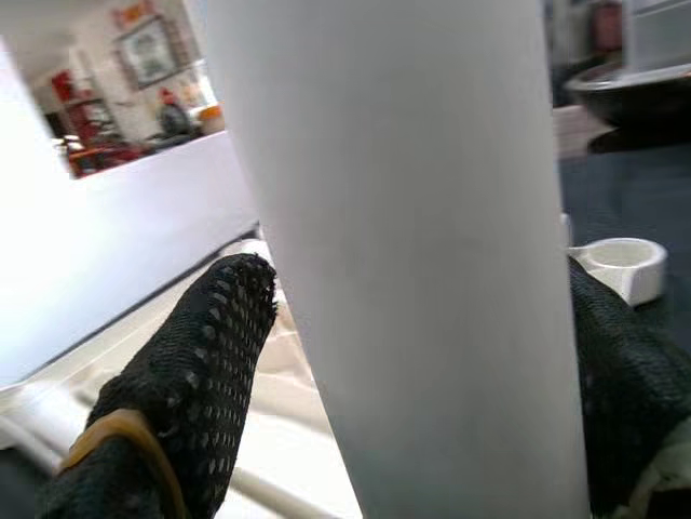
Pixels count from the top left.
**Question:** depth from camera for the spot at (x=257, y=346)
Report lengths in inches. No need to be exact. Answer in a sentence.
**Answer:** The camera is separated from the spot at (x=257, y=346) by 3 in.

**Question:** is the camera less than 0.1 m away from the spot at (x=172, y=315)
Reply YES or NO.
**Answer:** YES

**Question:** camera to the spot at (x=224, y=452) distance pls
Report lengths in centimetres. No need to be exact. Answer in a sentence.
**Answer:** The camera sees the spot at (x=224, y=452) at a depth of 6 cm.

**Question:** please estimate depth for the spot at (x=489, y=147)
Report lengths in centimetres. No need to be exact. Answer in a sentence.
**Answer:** The camera is separated from the spot at (x=489, y=147) by 4 cm.

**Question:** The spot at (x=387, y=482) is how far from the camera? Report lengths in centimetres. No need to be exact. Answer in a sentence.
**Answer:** The distance between the lens and the spot at (x=387, y=482) is 6 cm.

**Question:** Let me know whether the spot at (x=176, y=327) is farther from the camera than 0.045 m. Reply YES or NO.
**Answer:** YES

